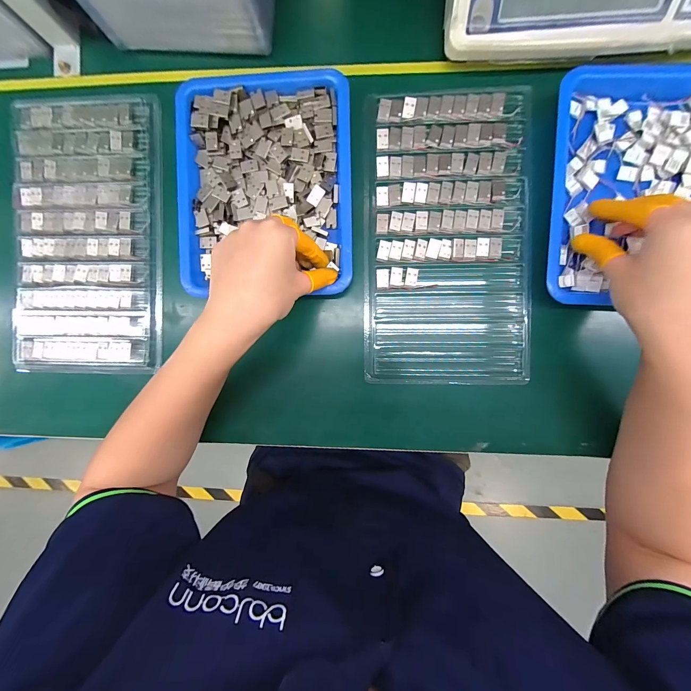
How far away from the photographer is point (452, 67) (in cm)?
30.0

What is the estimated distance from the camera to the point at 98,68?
1.109 feet

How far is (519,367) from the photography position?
304mm

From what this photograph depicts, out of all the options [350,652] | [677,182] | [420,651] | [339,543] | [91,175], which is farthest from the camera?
[91,175]

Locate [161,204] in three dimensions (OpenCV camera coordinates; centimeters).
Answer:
(-19.8, -15.1, 32.5)

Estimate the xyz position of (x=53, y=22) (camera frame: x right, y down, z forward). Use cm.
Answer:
(-29.2, -32.4, 30.3)

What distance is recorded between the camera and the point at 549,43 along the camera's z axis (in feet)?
0.91

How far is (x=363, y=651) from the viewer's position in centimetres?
15.8

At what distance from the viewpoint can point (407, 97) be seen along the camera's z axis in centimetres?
30.0

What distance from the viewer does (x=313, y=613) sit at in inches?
7.67

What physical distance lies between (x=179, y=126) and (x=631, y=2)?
1.370ft

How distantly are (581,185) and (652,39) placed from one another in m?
0.13

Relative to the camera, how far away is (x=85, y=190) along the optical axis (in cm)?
32.6

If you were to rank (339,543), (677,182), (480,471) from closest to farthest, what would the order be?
(339,543)
(677,182)
(480,471)

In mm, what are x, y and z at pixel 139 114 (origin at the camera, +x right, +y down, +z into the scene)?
(-220, -247, 323)

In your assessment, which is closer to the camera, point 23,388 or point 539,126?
point 539,126

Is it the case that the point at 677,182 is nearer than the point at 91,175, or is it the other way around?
the point at 677,182

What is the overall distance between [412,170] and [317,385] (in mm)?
243

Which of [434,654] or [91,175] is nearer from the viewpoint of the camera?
[434,654]

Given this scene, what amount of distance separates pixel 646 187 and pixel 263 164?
1.242 ft

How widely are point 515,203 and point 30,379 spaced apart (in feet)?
2.02

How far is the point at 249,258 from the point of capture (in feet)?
0.71

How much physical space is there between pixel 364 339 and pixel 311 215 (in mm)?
138
